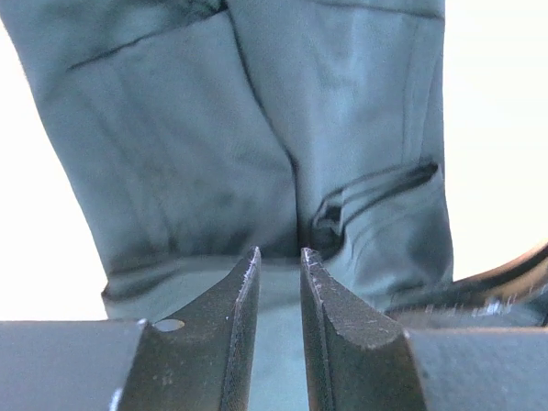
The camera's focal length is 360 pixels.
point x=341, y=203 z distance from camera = 21.3 cm
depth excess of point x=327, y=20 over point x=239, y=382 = 10.8 cm
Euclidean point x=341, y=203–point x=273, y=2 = 11.2 cm
